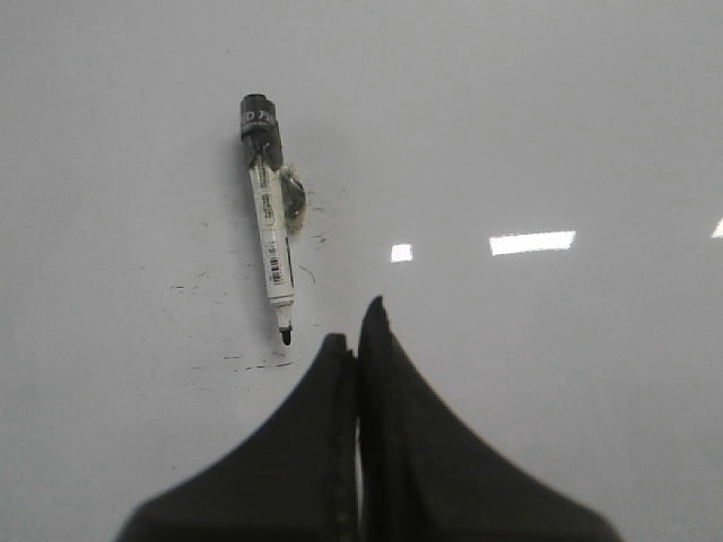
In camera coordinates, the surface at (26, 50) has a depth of thirty-three centimetres.
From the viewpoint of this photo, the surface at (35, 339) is thirty-two centimetres away.
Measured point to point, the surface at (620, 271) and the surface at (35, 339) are thirty-four centimetres apart.
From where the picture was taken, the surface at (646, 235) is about thirty-three centimetres away.
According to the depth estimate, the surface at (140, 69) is thirty-four centimetres from the camera.
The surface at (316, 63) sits thirty-four centimetres from the camera.
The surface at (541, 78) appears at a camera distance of thirty-four centimetres.
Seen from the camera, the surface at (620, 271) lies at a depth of thirty-two centimetres.
